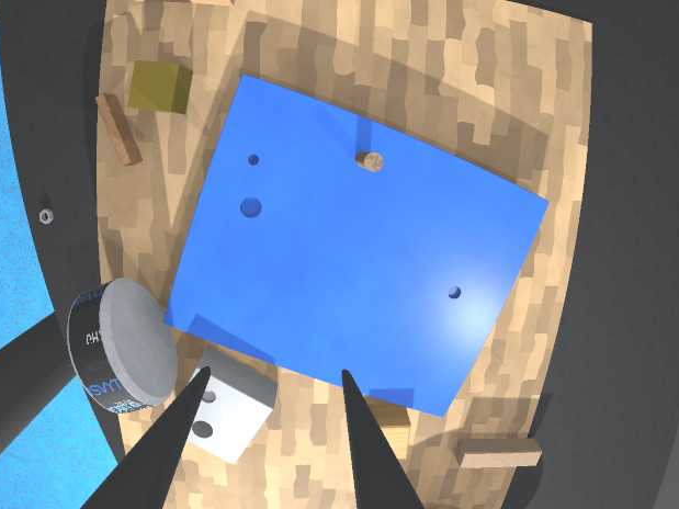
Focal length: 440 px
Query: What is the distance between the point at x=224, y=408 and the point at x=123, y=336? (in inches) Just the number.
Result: 3
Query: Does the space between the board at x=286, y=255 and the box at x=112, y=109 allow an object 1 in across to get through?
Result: Yes.
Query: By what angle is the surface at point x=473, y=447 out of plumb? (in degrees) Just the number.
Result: 1
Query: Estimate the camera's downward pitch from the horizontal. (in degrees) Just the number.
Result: 76
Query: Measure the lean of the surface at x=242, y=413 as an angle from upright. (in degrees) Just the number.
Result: 90
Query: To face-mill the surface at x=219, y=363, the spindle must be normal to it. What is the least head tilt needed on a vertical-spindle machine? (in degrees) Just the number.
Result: 90
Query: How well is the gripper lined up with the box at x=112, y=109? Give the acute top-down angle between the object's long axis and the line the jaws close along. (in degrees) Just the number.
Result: 66
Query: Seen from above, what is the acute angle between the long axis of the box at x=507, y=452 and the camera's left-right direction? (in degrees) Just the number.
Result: 7
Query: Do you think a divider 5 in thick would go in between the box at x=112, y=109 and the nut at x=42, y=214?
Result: No.
